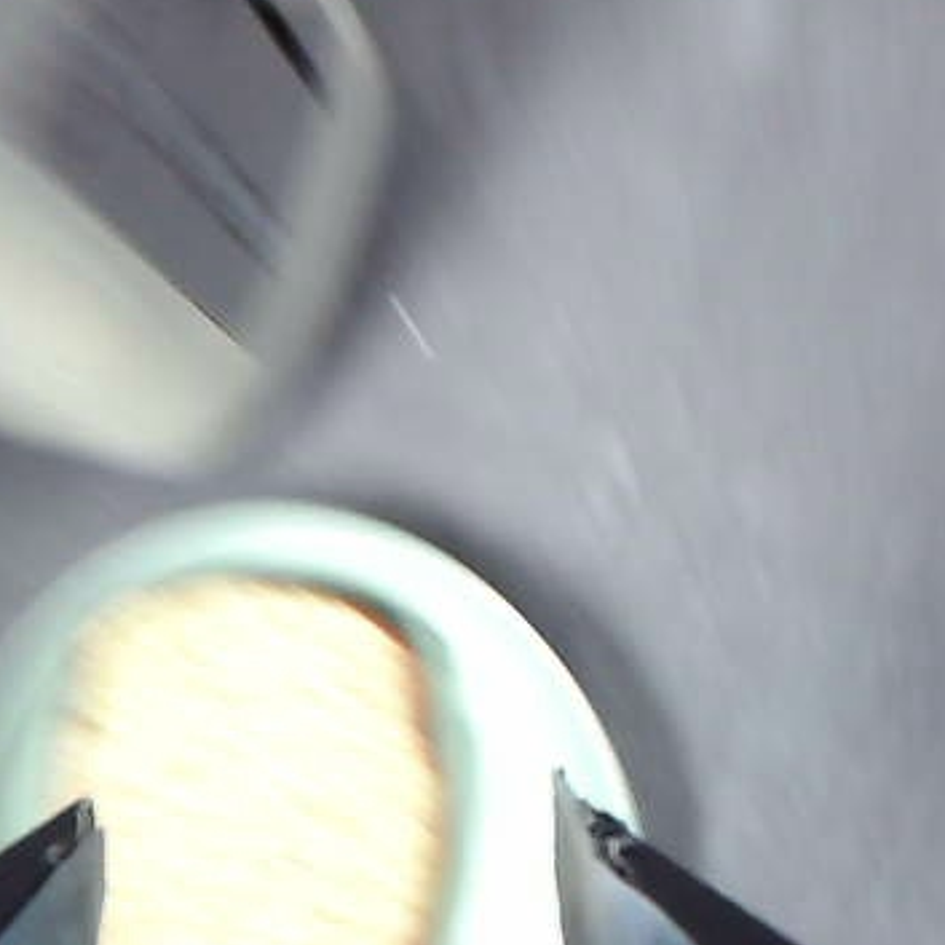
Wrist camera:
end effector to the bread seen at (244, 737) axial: 17.3cm
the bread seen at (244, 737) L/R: left
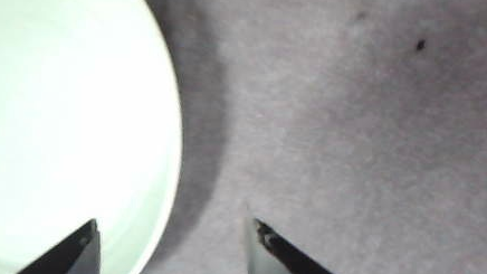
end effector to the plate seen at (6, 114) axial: 13.4cm
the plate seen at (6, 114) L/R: left
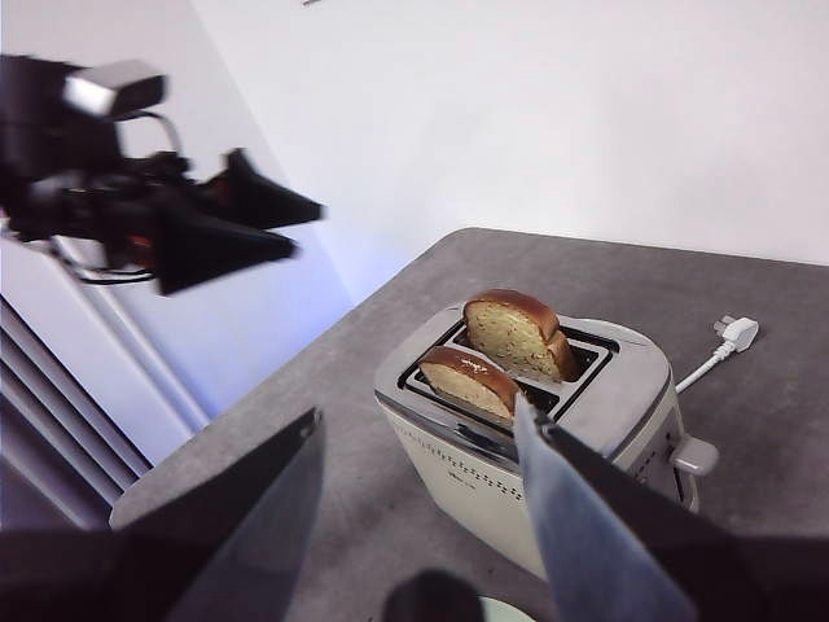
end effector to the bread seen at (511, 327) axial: 33.8cm
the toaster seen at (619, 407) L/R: right
